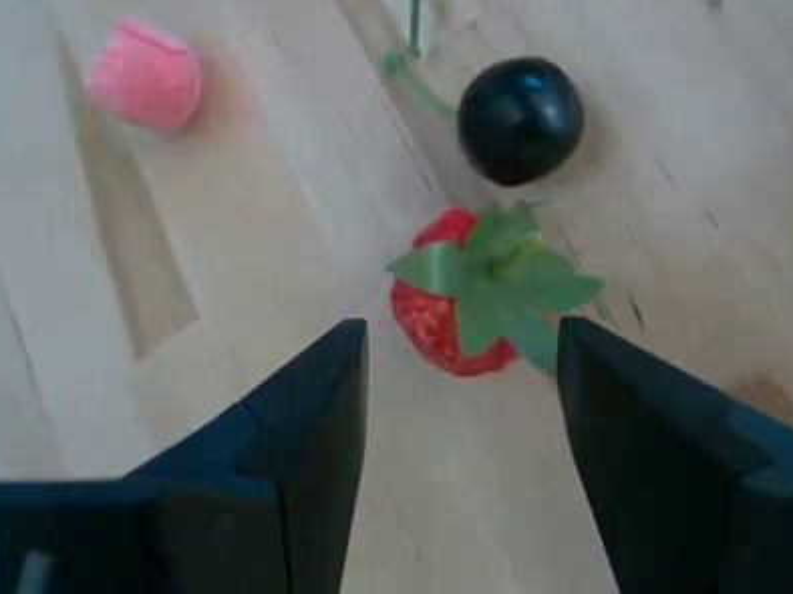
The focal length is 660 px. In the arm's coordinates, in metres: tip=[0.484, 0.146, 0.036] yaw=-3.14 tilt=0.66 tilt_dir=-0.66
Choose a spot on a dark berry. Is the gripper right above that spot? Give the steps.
Dark berry: at (518, 119)
Where the gripper would land: (492, 341)
Gap right in the image ≈ 0.003 m
Gap up in the image ≈ 0.040 m
Image right, in the arm's axes = (cos(yaw), sin(yaw)) = (cos(-3.14), sin(-3.14)) = (-1.000, -0.002)
Image up, in the arm's axes = (-sin(yaw), cos(yaw)) = (0.002, -1.000)
Move = gap right × image right + gap up × image up = 0.003 × (-1.000, -0.002) + 0.040 × (0.002, -1.000) = (-0.003, -0.040) m
Goal = tip + move = (0.484, 0.146) + (-0.003, -0.040) = (0.481, 0.106) m
Distance to move = √((-0.003)² + (-0.040)²) = 0.040 m
Lined up (within 0.02 m)? 0.040 ≥ 0.02, so no
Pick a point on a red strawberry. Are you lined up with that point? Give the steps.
Red strawberry: at (461, 317)
Where the gripper would land: (492, 341)
Gap right in the image ≈ -0.005 m
Gap up in the image ≈ 0.004 m
Image right, in the arm's axes = (cos(yaw), sin(yaw)) = (cos(-3.14), sin(-3.14)) = (-1.000, -0.002)
Image up, in the arm's axes = (-sin(yaw), cos(yaw)) = (0.002, -1.000)
Move = gap right × image right + gap up × image up = -0.005 × (-1.000, -0.002) + 0.004 × (0.002, -1.000) = (0.005, -0.004) m
Goal = tip + move = (0.484, 0.146) + (0.005, -0.004) = (0.489, 0.142) m
Distance to move = √(0.005² + (-0.004)²) = 0.006 m
Lined up (within 0.02 m)? 0.006 < 0.02, so yes
